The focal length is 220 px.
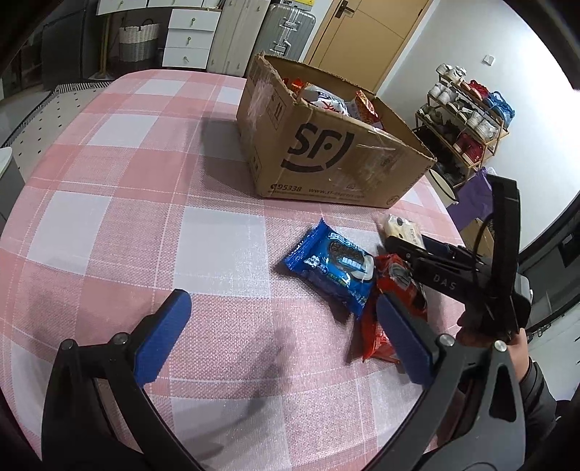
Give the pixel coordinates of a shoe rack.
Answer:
[468,120]

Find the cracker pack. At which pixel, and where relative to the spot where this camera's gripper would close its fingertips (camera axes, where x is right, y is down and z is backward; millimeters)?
[403, 228], offset (149, -35, -119)

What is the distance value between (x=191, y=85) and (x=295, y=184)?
12.06 inches

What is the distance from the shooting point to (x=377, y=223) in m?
0.261

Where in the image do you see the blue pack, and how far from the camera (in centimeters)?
[333,269], 16.8 centimeters

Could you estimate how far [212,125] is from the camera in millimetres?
266

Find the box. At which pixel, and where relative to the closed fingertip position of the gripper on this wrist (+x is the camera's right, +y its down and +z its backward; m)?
(326, 152), offset (0.038, -0.100, -0.051)

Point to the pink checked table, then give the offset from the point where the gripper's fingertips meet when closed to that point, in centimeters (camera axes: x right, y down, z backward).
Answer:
(144, 203), offset (-12.0, -5.6, -3.9)

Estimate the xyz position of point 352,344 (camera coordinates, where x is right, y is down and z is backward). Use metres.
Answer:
(0.057, 0.096, -0.161)

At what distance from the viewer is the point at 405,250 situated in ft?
0.668

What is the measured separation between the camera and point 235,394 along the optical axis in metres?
0.114

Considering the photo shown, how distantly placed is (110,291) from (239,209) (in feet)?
0.434

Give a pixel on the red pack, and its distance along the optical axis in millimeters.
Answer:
[393, 279], 164 millimeters

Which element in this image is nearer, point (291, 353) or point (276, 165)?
point (291, 353)

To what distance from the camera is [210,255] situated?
0.544 ft

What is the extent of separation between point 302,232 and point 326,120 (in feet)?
0.342

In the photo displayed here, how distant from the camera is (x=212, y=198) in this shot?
0.198 metres

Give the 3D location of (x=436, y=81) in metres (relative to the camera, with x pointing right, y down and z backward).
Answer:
(1.457, -1.385, -1.390)

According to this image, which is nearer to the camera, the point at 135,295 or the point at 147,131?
the point at 135,295

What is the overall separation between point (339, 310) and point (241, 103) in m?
0.268

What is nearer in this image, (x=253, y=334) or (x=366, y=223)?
(x=253, y=334)

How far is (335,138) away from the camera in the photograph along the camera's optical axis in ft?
0.556

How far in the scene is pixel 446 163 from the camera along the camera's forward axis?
4.211 ft
